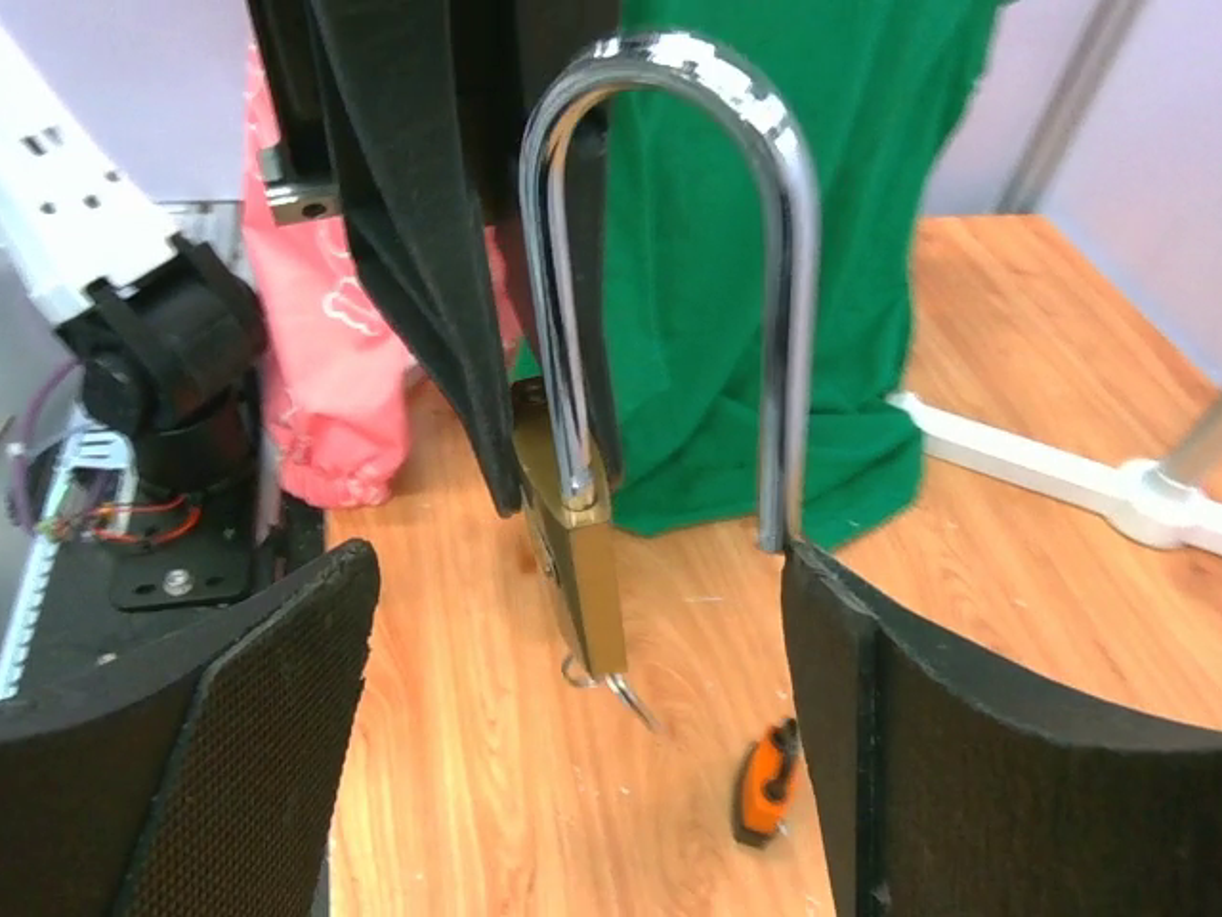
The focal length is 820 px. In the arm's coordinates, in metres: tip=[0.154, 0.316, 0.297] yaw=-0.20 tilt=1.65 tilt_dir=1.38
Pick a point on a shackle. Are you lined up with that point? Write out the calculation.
Shackle: at (671, 62)
Where the gripper would land if it went straight down: below the image
Error right in the image ≈ 0.002 m
Error up in the image ≈ 0.012 m
Image right, in the arm's axes = (cos(yaw), sin(yaw)) = (cos(-0.20), sin(-0.20)) = (0.980, -0.199)
Image up, in the arm's axes = (-sin(yaw), cos(yaw)) = (0.199, 0.980)
Move = error right · image right + error up · image up = 0.002 · (0.980, -0.199) + 0.012 · (0.199, 0.980) = (0.004, 0.011) m
New position = tip + move = (0.154, 0.316) + (0.004, 0.011) = (0.158, 0.327) m
Length of the move = √(0.004² + 0.011²) = 0.012 m
Lined up (within 0.02 m)? 0.012 < 0.02, so yes
